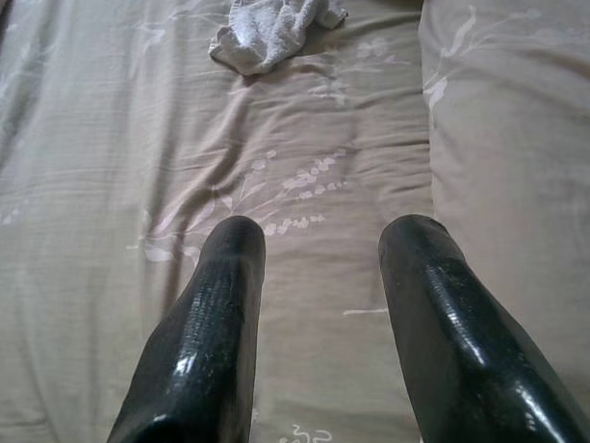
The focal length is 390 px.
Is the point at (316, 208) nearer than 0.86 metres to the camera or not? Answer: Yes
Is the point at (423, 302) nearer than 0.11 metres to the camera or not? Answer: Yes
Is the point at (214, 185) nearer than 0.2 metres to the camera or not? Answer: No
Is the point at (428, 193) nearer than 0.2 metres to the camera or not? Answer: No
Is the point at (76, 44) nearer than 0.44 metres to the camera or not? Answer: No
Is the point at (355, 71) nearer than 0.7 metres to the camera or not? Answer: Yes
